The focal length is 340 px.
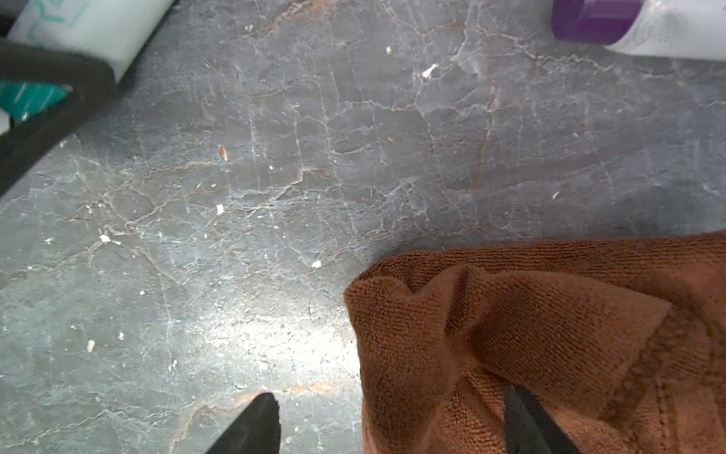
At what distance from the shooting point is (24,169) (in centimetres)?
14.3

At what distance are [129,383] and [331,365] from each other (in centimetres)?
11.0

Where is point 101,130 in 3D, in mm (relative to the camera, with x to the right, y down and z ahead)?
(-128, -44, 178)

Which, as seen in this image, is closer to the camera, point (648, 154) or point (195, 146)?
point (648, 154)

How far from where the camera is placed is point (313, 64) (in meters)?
0.155

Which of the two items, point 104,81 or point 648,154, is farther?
point 104,81

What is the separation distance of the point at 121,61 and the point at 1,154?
5.6 cm

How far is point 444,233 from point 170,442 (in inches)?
6.90

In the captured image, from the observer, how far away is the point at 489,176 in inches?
5.66

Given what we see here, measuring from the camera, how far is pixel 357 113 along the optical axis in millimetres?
153

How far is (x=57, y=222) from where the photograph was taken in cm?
18.7

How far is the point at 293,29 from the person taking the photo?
0.156m

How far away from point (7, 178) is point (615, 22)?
22.6 centimetres

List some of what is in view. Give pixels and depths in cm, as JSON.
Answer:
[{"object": "brown cloth", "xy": [592, 315], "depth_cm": 10.3}, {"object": "purple-capped tube", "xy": [694, 1], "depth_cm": 10.0}]

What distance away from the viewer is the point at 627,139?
0.132 m

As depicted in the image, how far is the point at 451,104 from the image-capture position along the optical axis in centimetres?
14.5

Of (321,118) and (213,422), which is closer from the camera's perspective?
(321,118)

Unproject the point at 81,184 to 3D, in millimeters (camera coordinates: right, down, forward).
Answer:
(-141, -19, 182)
